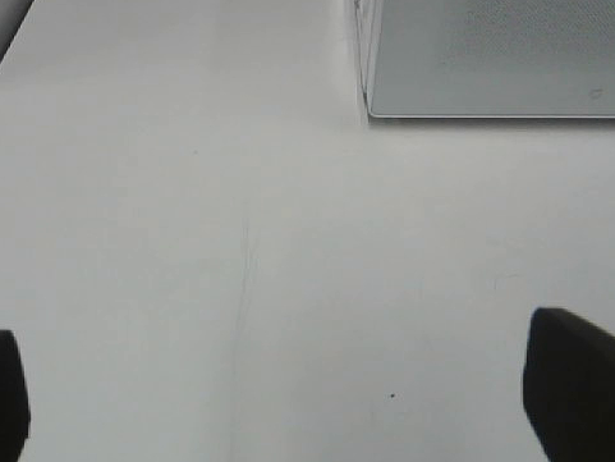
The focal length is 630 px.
> Okay, the spot at pixel (426, 224) versus the spot at pixel (4, 22): which one's closer to the camera?
(A) the spot at pixel (4, 22)
(B) the spot at pixel (426, 224)
(B) the spot at pixel (426, 224)
> I'm trying to figure out if the spot at pixel (267, 422) or the spot at pixel (344, 210) is closer to the camera. Which?
(A) the spot at pixel (267, 422)
(B) the spot at pixel (344, 210)
(A) the spot at pixel (267, 422)
> From where this photo was taken, how far away is the spot at pixel (283, 36)?
(A) 202 mm
(B) 619 mm
(C) 354 mm
(B) 619 mm
> how far apart the spot at pixel (283, 36) and the spot at pixel (326, 23)
(A) 22 mm
(B) 48 mm
(C) 70 mm
(D) 32 mm
(B) 48 mm
> Find the depth of the spot at pixel (326, 23).
(A) 631 mm
(B) 918 mm
(A) 631 mm
> Is the spot at pixel (9, 389) in excess of 300 mm from the lens?
(A) No
(B) Yes
(A) No
